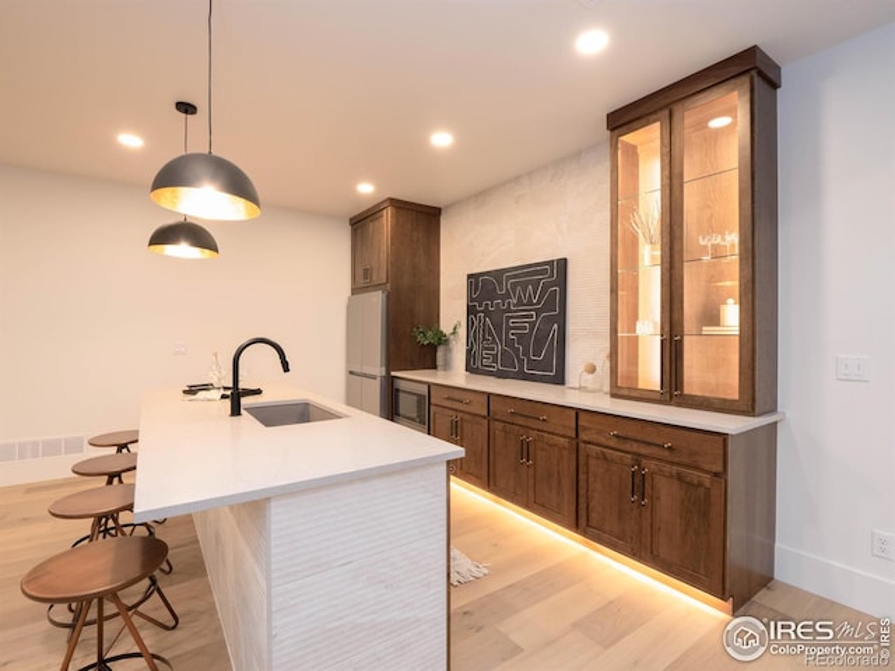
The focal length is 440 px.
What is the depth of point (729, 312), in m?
2.26
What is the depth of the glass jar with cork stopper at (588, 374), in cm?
318.0
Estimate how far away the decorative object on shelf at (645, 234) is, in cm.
264.8
